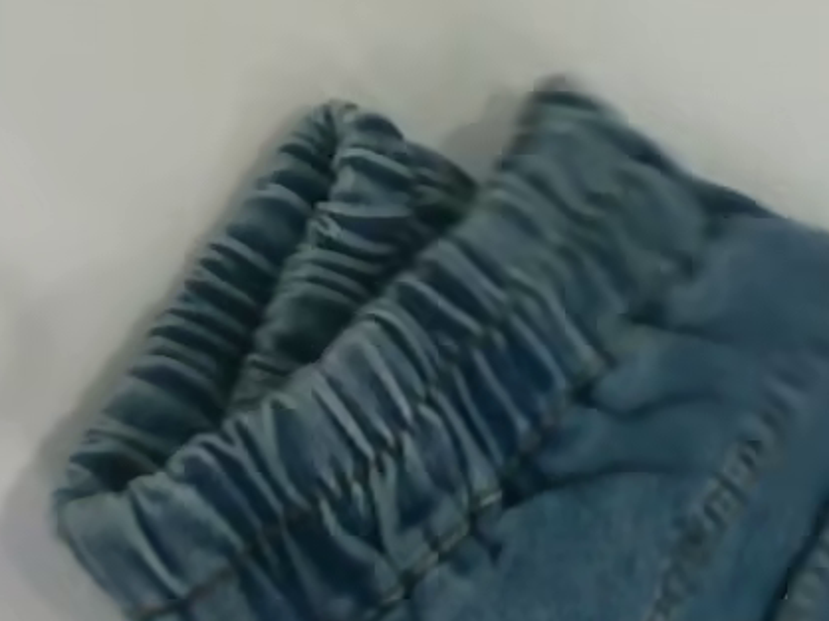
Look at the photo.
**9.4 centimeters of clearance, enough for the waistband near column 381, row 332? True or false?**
True

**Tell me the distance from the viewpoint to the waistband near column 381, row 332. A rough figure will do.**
Roughly 0.22 meters

